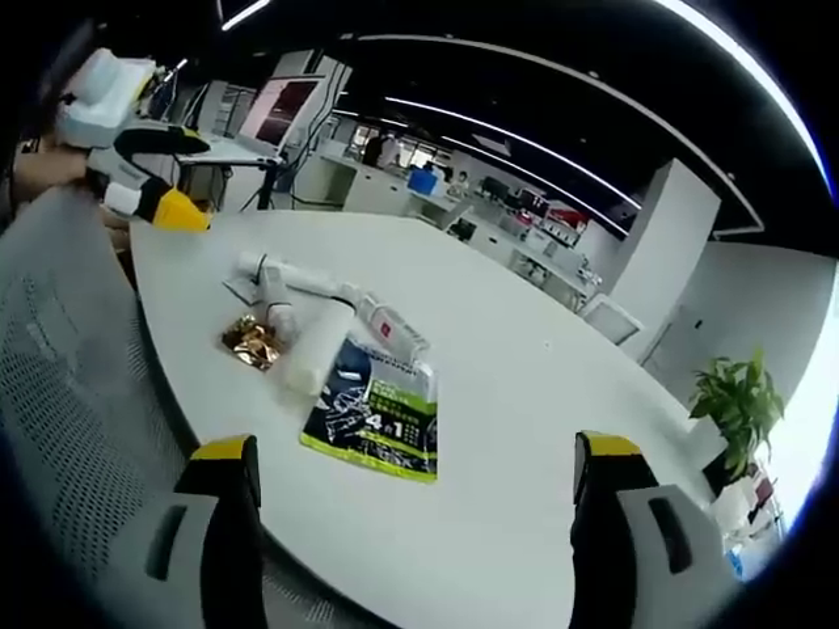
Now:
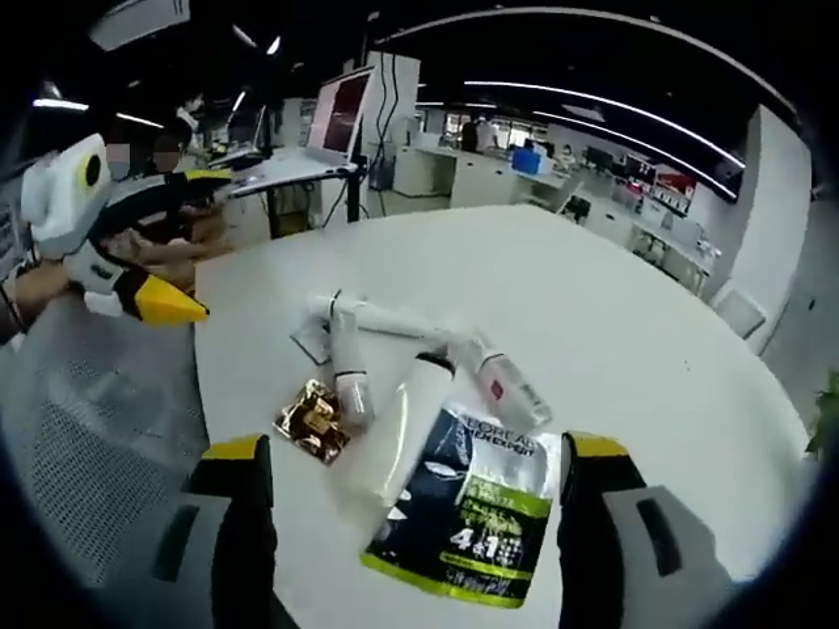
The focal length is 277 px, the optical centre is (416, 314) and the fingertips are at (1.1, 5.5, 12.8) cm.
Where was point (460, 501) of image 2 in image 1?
[368, 395]
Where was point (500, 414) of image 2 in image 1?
[388, 347]
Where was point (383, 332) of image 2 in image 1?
[298, 289]
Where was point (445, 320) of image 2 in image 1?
[346, 283]
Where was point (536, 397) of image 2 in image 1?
[415, 333]
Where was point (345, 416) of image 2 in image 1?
[276, 335]
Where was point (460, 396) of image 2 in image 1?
[358, 333]
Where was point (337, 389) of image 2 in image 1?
[269, 318]
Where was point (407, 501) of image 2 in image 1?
[328, 394]
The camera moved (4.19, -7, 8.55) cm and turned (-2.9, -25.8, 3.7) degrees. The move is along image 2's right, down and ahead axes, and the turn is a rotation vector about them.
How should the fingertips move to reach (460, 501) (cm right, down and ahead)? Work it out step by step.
In image 1: (368, 395)
Lens distortion: too large to triangulate
Depth by eye ≈ 16.4 cm
Right of the camera ≈ 3.2 cm
Down from the camera ≈ 13.4 cm
Offset = (right, down, depth) − fingertips = (3.2, 13.4, 16.4) − (1.1, 5.5, 12.8) = (2.1, 7.9, 3.6) cm
Between the fingers? no
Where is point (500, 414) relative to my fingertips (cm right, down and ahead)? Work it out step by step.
In image 1: (388, 347)
Lens distortion: too large to triangulate
Depth by eye ≈ 23.0 cm
Right of the camera ≈ 7.6 cm
Down from the camera ≈ 9.0 cm
Offset = (right, down, depth) − fingertips = (7.6, 9.0, 23.0) − (1.1, 5.5, 12.8) = (6.5, 3.5, 10.2) cm
Between the fingers? no
